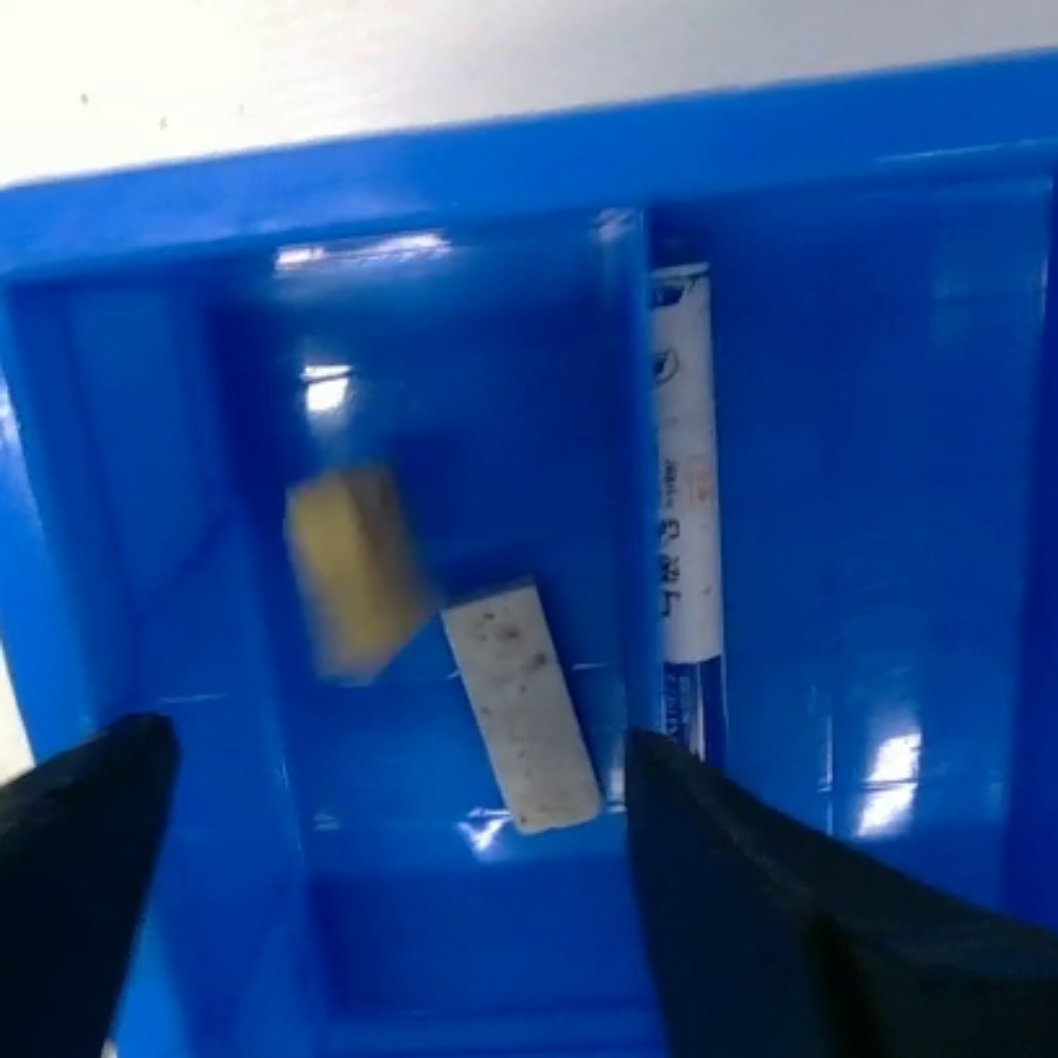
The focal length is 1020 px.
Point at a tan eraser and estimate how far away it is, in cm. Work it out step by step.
Pixel: (346, 530)
Edges: (334, 472), (384, 665)
Size in pixels = √((384 − 334)² + (665 − 472)²) = 199 px
True size ≈ 4.1 cm
Depth = focal length × true size ÷ size in pixels = 1020 × 4.1 ÷ 199 = 21.0 cm
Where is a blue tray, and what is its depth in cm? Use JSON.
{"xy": [986, 325], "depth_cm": 18.9}
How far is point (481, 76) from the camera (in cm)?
18.6
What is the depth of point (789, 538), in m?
0.21
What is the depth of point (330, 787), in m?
0.23
